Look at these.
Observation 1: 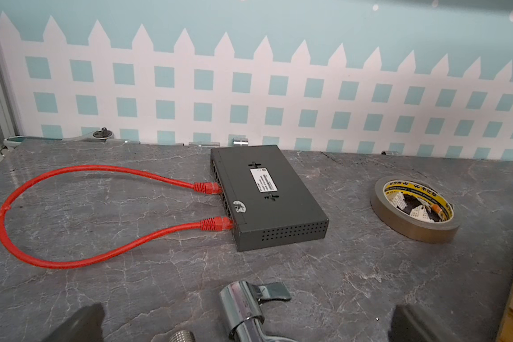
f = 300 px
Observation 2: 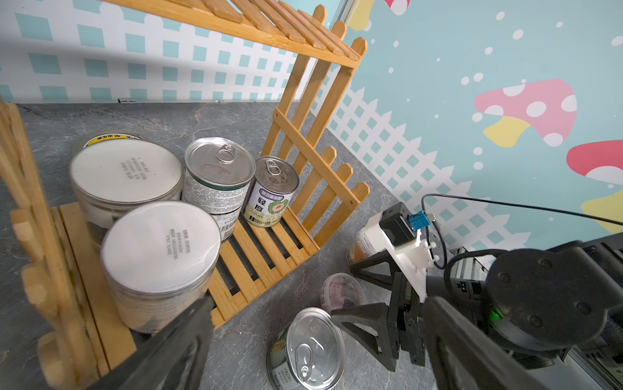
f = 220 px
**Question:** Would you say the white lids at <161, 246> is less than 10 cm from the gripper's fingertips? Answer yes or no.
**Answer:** no

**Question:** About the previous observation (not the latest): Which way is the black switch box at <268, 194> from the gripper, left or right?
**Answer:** right

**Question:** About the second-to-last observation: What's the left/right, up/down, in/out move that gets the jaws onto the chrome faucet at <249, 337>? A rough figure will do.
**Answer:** 0 cm right; 11 cm down; 7 cm forward

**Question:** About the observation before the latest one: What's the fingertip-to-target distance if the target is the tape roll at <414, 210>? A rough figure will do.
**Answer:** roughly 34 cm

